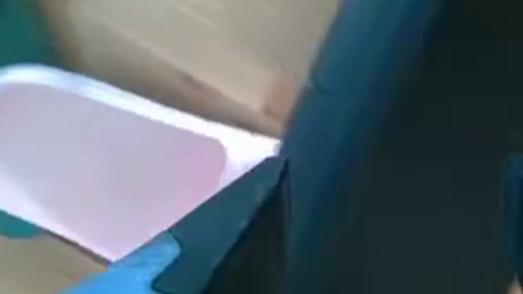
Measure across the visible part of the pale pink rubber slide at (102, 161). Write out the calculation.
Actual size ≈ 8.3 cm
Opposite edges: (76, 242), (126, 91)
Apparent size = sqrt((126 - 76)^2 + (242 - 91)^2) = 159 px
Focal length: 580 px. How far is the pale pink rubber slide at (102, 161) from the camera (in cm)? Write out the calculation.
Depth = focal length * actual size / apparent size = 580 * 8.3 / 159 = 30.3 cm
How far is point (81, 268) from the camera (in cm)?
35.8
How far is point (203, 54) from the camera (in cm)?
34.3
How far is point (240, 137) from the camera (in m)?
0.311
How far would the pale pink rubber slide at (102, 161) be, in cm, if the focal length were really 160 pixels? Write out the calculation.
Depth = focal length * actual size / apparent size = 160 * 8.3 / 159 = 8.4 cm
